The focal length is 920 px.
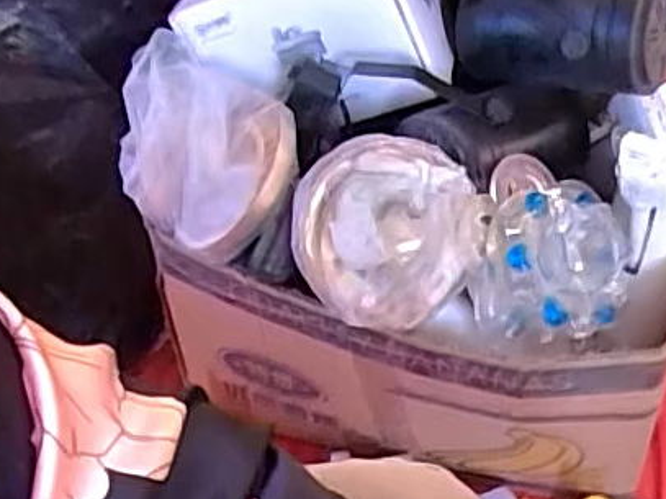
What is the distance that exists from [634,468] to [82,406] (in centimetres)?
62.4

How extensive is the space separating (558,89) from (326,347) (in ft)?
0.940

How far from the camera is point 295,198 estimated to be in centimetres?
67.3

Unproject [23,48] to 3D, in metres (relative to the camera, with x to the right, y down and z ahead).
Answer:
(-0.283, -0.185, 0.856)

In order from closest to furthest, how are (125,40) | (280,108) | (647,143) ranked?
(647,143) → (280,108) → (125,40)

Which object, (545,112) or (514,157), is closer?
(514,157)

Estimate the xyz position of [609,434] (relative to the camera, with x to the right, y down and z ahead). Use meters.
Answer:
(0.225, 0.151, 0.737)

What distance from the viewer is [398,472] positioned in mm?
417

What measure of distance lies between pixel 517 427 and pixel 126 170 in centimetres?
38.4

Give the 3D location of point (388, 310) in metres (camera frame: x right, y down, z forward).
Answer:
(0.041, 0.044, 0.667)

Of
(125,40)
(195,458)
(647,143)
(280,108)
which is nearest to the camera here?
(195,458)

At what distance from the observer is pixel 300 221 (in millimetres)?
673

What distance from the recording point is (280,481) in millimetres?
321

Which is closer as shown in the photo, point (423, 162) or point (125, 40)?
point (423, 162)

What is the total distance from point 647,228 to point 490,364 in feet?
0.543

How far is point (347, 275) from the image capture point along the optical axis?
68.0 cm

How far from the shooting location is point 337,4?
73.1cm

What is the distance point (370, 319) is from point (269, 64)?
25.5cm

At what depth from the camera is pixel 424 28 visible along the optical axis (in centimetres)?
80.6

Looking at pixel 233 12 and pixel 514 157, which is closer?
pixel 514 157

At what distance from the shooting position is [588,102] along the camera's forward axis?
2.491 feet

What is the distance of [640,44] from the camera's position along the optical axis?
674 mm

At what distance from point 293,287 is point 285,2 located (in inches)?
9.21
